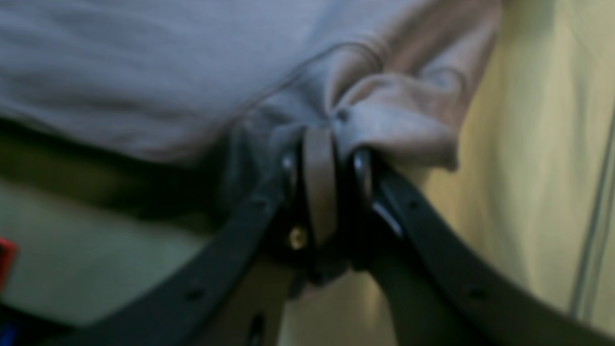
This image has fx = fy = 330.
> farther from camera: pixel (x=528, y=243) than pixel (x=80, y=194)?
no
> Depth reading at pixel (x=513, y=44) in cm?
I'd estimate 21.5 centimeters.
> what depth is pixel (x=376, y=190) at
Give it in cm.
That's 8.9 centimeters.
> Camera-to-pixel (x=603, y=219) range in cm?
It's roughly 18.5 centimeters from the lens.
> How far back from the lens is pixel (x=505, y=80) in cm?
21.0 centimeters, roughly.
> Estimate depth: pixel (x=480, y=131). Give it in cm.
Its depth is about 20.5 centimeters.
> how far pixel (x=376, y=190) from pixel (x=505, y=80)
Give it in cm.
Straight line: 17.8 centimeters.
